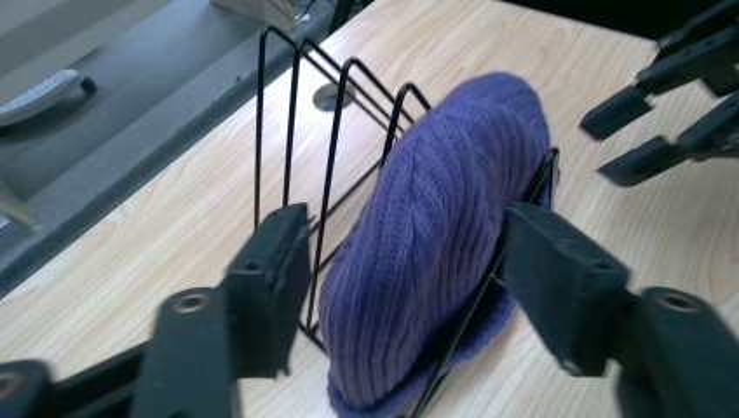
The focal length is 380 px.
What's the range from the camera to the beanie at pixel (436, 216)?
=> approximately 135 millimeters
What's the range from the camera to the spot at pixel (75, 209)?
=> approximately 1162 millimeters
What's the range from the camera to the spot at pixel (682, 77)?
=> approximately 228 millimeters
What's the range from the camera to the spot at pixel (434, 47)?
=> approximately 448 millimeters
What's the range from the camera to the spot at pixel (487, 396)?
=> approximately 247 millimeters
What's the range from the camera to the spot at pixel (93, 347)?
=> approximately 300 millimeters
